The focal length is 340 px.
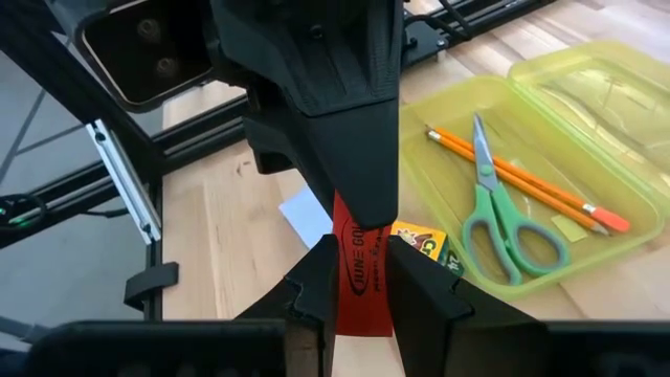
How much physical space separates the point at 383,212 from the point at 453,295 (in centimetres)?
3.2

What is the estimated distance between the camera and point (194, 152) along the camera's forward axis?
1.517 ft

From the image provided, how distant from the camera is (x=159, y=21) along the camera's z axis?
12.5cm

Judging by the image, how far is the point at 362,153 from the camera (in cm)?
9.6

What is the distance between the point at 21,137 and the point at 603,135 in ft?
10.998

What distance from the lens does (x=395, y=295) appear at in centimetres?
9.3

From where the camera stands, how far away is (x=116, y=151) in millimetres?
394

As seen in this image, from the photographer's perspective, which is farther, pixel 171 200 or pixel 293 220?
pixel 171 200

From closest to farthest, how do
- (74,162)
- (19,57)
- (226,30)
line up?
(226,30), (19,57), (74,162)

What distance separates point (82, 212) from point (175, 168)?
14.2 centimetres

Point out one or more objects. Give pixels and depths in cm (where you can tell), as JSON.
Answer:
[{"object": "yellow case", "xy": [586, 94], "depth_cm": 35.9}, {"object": "crayon box", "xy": [425, 251]}, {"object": "green-handled scissors", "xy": [503, 219], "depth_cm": 28.9}, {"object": "tiny red block", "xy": [362, 274], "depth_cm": 9.8}]

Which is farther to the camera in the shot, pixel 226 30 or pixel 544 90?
pixel 544 90

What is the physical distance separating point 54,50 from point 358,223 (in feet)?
1.281

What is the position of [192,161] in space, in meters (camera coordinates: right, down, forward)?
(-0.193, -0.039, 0.467)

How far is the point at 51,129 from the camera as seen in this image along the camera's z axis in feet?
8.058

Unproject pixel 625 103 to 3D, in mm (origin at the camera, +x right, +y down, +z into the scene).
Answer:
(299, -88, 341)

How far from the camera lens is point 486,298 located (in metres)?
0.066

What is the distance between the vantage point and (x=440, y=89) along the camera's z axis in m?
0.424
